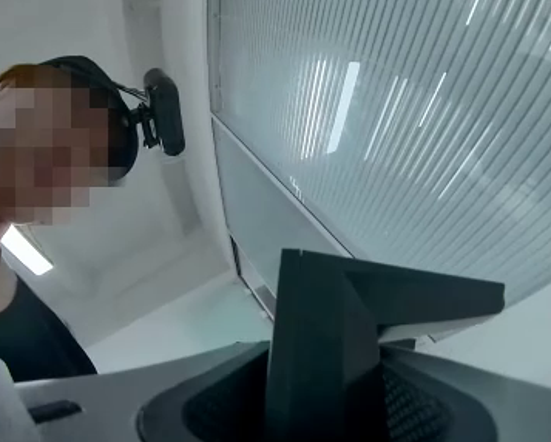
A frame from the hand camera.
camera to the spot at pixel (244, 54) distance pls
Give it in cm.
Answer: 88
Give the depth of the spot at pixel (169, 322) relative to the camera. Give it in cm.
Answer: 258
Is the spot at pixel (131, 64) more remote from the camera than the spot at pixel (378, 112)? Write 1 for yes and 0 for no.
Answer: 1
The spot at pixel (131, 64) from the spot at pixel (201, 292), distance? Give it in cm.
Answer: 250
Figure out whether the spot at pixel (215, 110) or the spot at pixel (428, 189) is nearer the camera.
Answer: spot at pixel (428, 189)
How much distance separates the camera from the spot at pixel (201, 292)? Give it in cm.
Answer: 284
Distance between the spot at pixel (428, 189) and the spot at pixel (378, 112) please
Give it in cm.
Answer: 21
